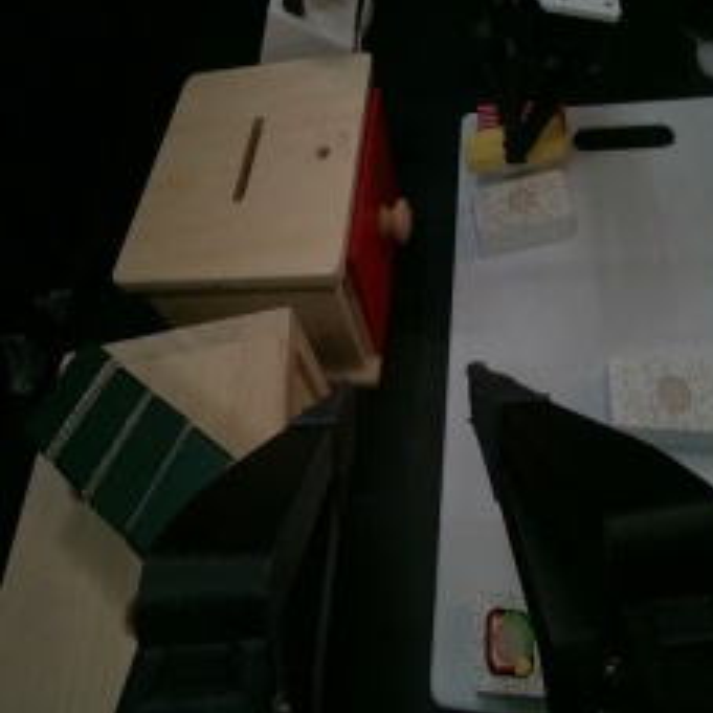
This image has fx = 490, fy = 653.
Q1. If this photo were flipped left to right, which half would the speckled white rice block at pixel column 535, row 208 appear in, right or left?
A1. left

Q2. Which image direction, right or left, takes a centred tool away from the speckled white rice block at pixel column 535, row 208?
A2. left

